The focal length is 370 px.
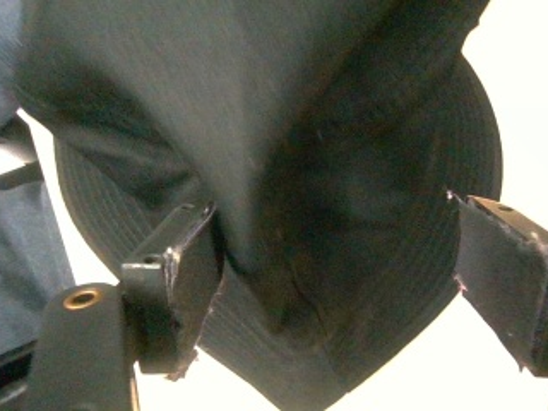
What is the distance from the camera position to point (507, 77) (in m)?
0.358

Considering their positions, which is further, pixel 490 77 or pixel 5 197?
pixel 5 197

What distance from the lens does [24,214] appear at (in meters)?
0.425

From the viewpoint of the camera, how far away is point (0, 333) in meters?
0.361

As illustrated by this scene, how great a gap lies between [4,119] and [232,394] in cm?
35.4

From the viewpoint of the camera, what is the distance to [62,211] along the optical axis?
0.392 meters

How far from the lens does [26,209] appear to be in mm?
428

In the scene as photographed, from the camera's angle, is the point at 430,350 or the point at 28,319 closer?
the point at 430,350

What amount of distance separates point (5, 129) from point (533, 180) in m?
0.669

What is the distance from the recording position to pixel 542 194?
1.107ft

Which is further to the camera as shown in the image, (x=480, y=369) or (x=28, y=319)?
(x=28, y=319)

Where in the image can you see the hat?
[317, 172]

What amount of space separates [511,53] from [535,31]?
38mm

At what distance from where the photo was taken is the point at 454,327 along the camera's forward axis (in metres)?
0.328

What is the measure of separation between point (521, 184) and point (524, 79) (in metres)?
0.109

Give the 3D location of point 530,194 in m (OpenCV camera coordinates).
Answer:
(0.247, -0.011, 0.339)

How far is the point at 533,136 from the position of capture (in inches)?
13.62

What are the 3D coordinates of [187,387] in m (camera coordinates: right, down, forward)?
(-0.080, 0.171, 0.355)
